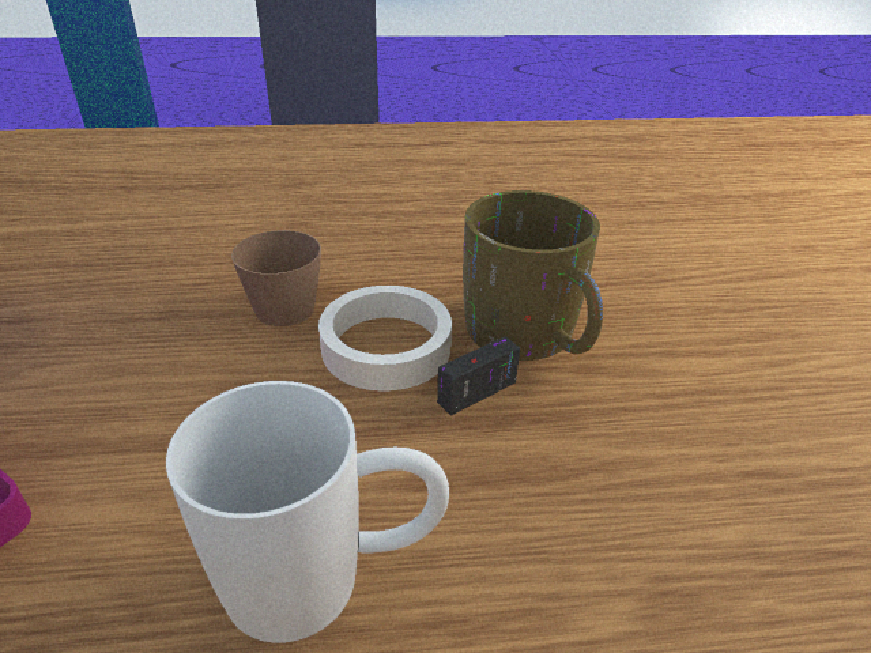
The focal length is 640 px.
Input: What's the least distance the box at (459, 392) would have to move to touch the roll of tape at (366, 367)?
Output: ~2 cm
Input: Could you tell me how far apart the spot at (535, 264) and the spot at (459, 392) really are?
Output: ~10 cm
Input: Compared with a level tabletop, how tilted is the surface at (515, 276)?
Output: ~89 deg
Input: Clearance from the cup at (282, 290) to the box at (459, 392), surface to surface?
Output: ~13 cm
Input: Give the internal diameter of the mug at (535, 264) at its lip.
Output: ~9 cm
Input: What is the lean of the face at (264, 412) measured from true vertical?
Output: ~1 deg
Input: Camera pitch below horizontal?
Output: ~37 deg
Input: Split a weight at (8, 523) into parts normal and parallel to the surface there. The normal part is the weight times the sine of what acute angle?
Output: ~0 deg
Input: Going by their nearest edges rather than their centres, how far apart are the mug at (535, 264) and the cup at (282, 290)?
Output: ~11 cm
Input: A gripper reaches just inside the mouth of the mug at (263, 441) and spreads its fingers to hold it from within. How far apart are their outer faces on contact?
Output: ~7 cm
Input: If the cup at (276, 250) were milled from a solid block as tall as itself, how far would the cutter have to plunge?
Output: ~5 cm
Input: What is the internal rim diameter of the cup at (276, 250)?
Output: ~6 cm
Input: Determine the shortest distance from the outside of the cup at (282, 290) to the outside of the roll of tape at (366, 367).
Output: ~2 cm
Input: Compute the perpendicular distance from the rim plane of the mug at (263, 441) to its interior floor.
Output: ~10 cm
